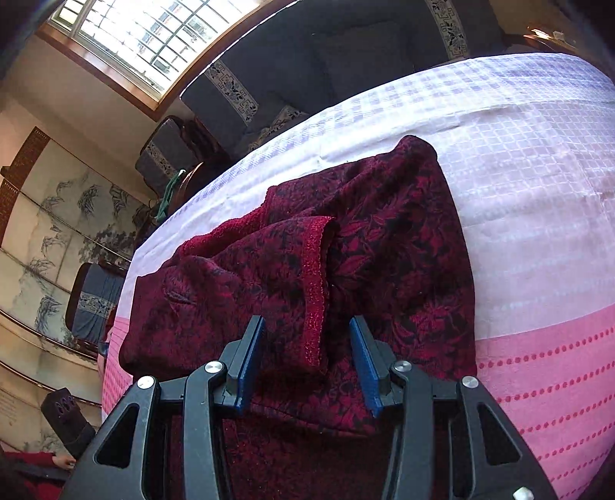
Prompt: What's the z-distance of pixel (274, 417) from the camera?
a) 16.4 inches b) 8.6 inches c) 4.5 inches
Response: c) 4.5 inches

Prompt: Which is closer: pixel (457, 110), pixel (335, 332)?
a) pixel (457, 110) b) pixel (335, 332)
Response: b) pixel (335, 332)

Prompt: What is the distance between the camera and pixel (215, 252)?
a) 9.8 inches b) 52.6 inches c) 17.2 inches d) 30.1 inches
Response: a) 9.8 inches

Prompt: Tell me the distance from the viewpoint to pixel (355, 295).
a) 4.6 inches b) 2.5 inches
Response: a) 4.6 inches

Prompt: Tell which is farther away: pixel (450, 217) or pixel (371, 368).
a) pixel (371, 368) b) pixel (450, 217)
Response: b) pixel (450, 217)

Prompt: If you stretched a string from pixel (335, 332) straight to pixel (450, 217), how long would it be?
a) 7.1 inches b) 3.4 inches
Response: b) 3.4 inches

